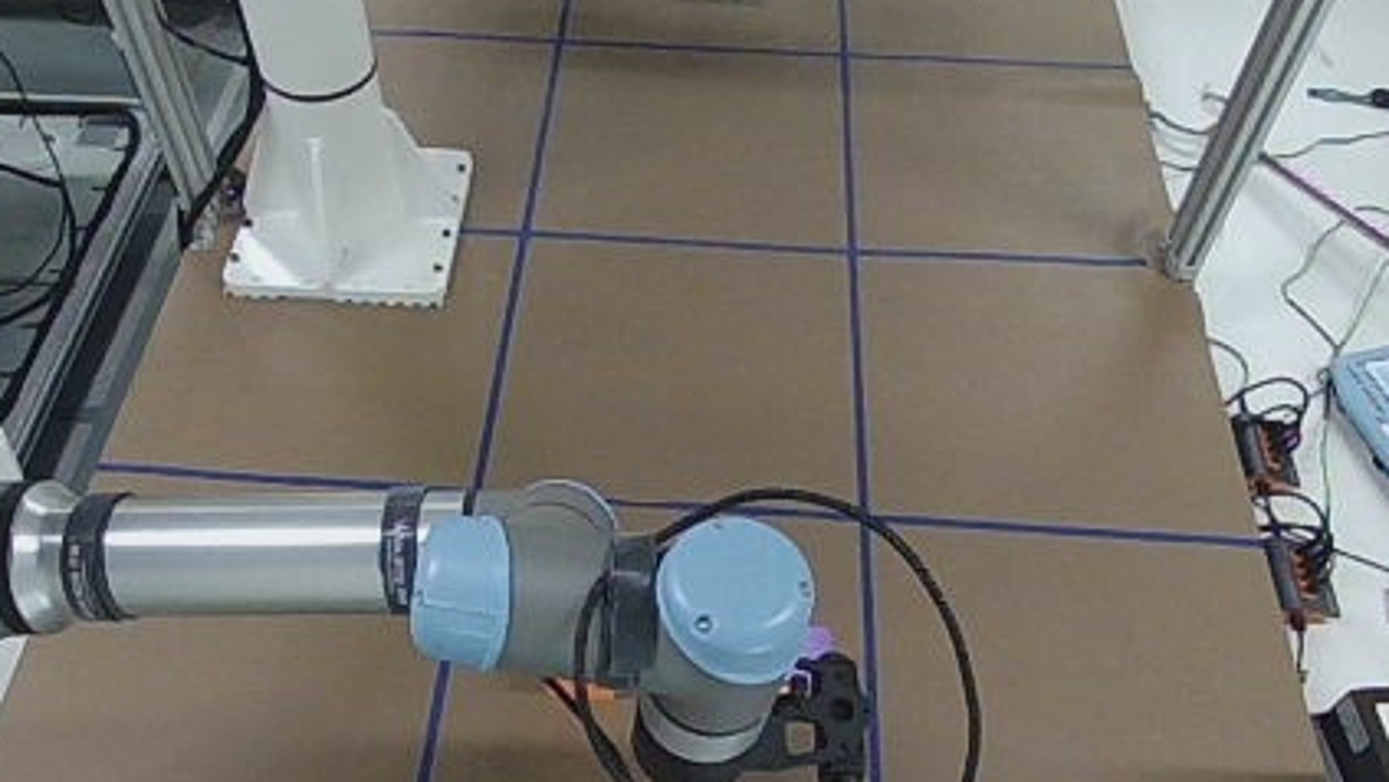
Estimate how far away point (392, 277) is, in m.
1.412
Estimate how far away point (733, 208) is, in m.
1.508
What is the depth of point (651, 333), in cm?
138.5
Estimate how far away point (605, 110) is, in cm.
162.5
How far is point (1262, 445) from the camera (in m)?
1.371
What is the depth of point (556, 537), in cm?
60.4
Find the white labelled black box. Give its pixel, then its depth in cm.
(1380, 750), 113.4 cm
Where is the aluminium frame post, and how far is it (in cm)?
(1311, 24), 114.9 cm
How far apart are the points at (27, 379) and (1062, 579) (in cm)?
195.4
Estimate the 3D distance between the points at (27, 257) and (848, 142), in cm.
176.9
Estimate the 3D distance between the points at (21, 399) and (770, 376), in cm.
160.0
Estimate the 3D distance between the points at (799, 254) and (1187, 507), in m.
0.527
